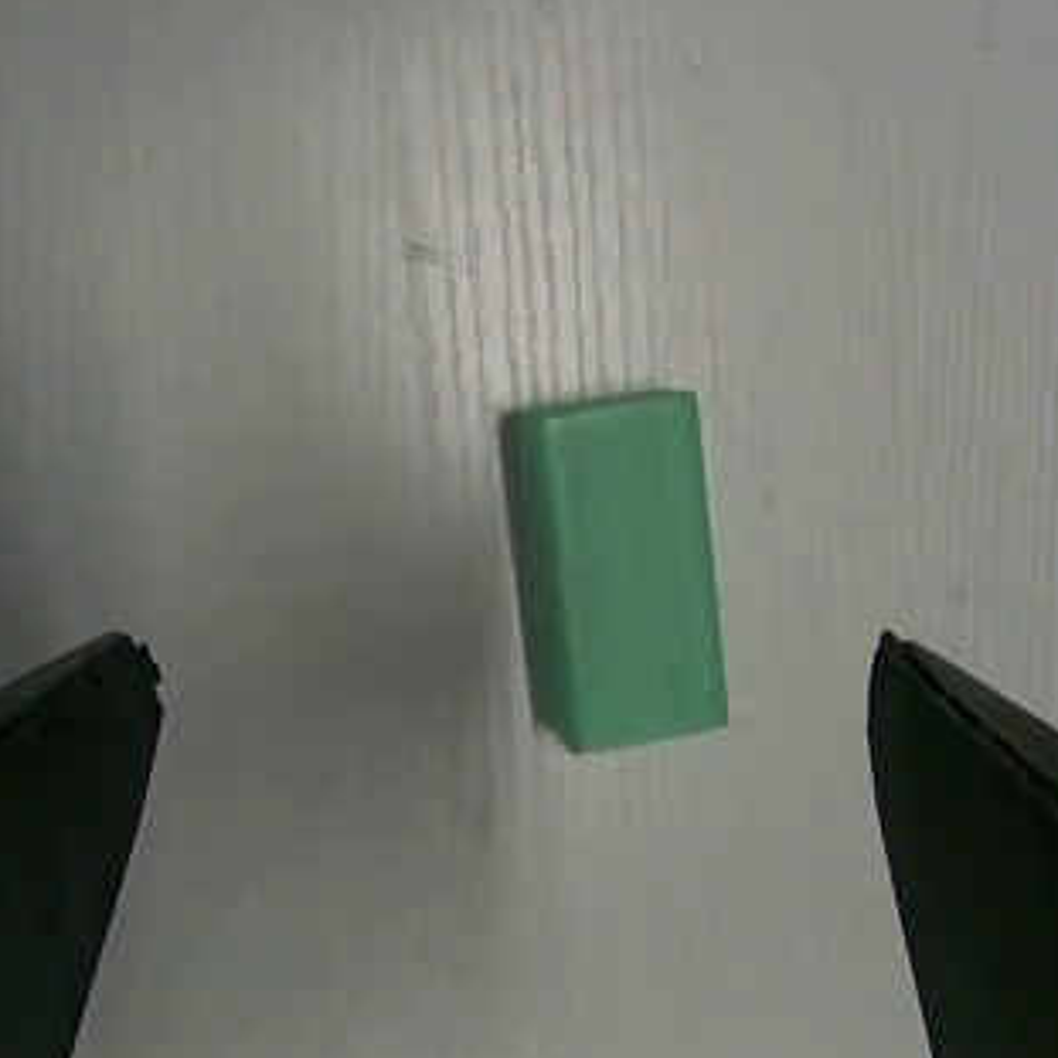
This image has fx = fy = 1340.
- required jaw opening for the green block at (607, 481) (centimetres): 3
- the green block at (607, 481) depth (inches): 9
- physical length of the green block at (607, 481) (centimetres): 6
